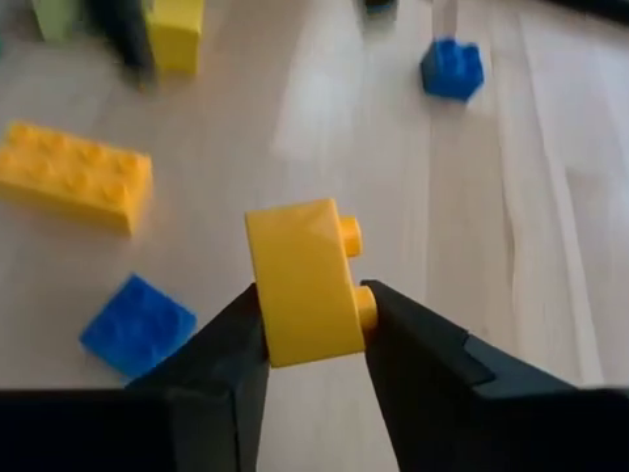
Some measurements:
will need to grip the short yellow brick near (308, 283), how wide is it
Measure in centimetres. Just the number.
2

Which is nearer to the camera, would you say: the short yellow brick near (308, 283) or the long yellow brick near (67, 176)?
short yellow brick

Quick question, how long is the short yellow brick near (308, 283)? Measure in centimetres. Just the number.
3

